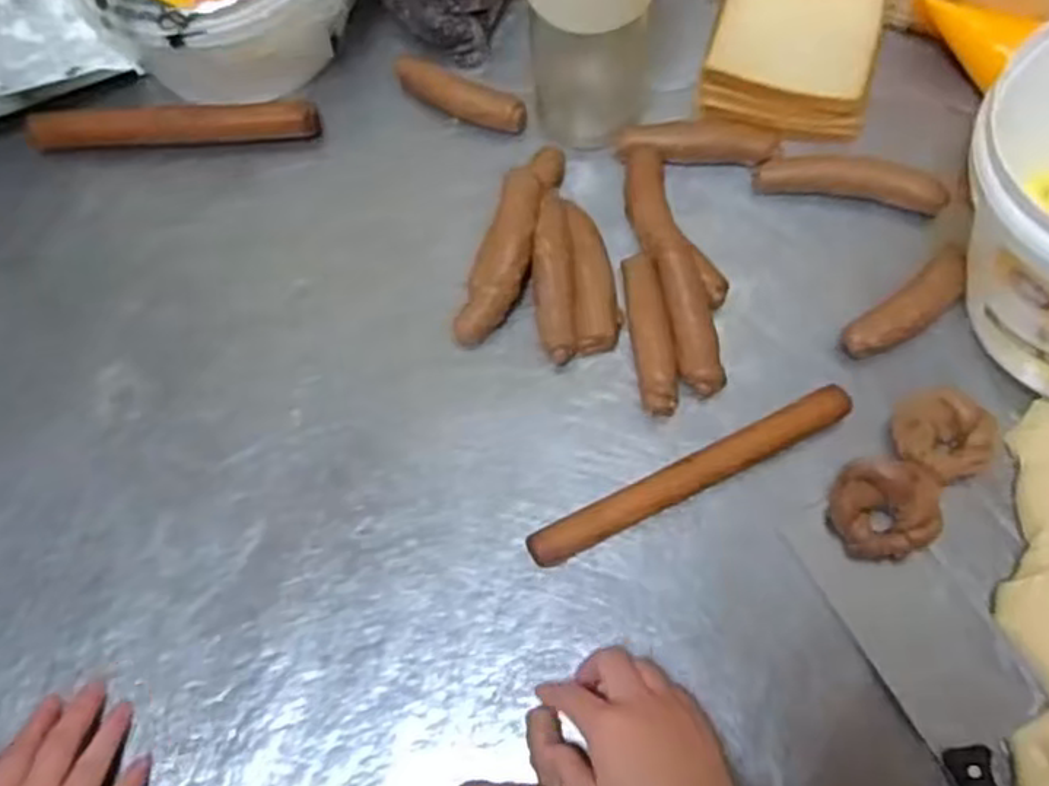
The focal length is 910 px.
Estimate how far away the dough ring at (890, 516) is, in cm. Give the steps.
Edges: (825, 511), (942, 511)
Real size ≈ 7.8 cm
Size in the image = 942 - 825 = 117 px
Distance = focal length × real size / size in the image = 910 × 7.8 / 117 = 60.7 cm
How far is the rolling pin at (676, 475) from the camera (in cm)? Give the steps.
Edges: (531, 556), (849, 397)
Real size ≈ 24.5 cm
Size in the image = √((849 - 531)² + (556 - 397)²) = 356 px
Distance = focal length × real size / size in the image = 910 × 24.5 / 356 = 62.6 cm
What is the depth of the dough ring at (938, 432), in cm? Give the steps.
Edges: (888, 436), (1000, 436)
Real size ≈ 7.7 cm
Size in the image = 1000 - 888 = 112 px
Distance = focal length × real size / size in the image = 910 × 7.7 / 112 = 62.6 cm
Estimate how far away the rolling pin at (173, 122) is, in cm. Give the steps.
Edges: (25, 132), (322, 122)
Real size ≈ 24.3 cm
Size in the image = √((322 - 25)² + (132 - 122)²) = 297 px
Distance = focal length × real size / size in the image = 910 × 24.3 / 297 = 74.5 cm
